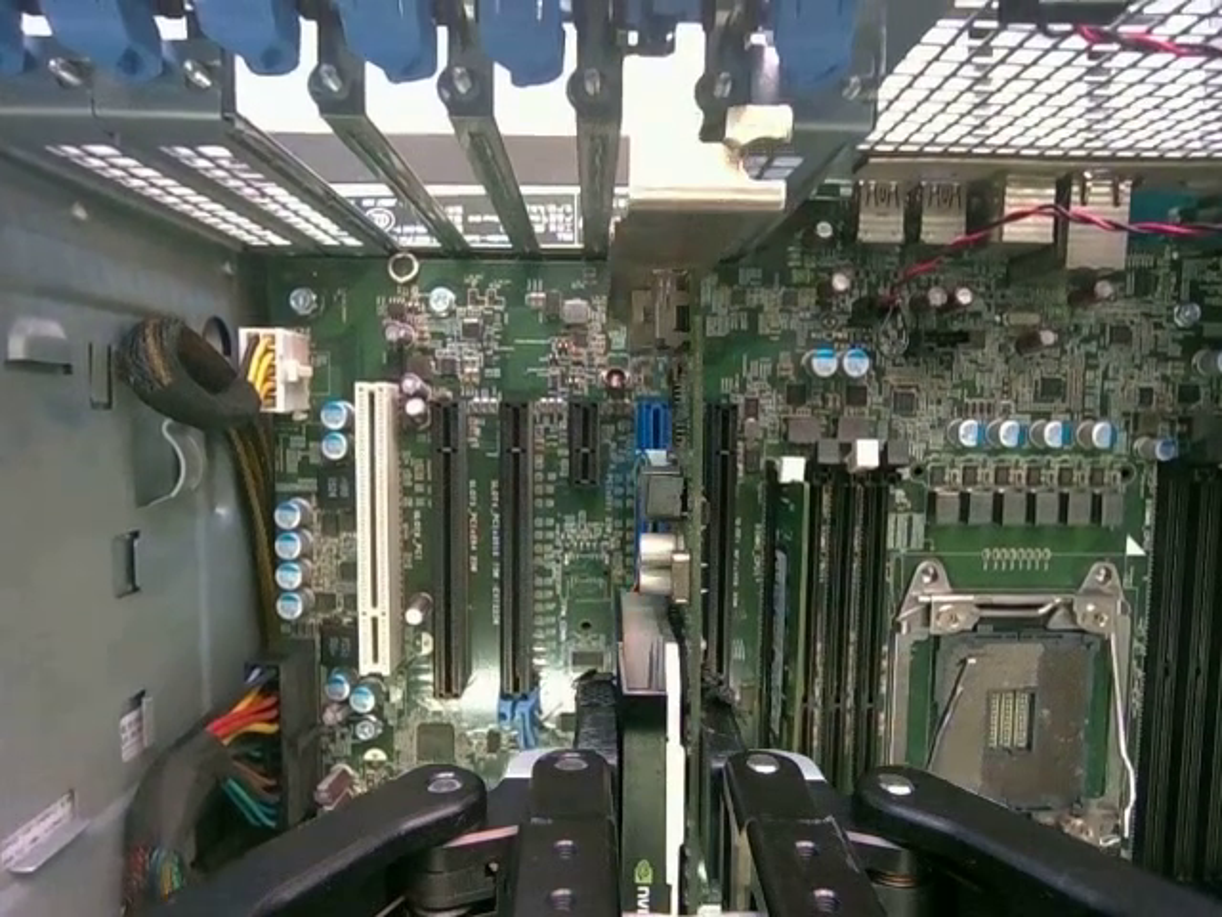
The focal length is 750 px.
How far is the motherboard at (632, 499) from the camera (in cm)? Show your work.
Physical size ≈ 27.5 cm
Edge pixels: (278, 472), (1156, 539)
Size in the image = √((1156 - 278)² + (539 - 472)²) = 881 px
Distance from the camera = focal length · physical size / size in the image = 750 · 27.5 / 881 = 23.4 cm
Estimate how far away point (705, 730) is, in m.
0.13
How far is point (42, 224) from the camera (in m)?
0.14
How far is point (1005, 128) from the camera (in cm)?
17.3
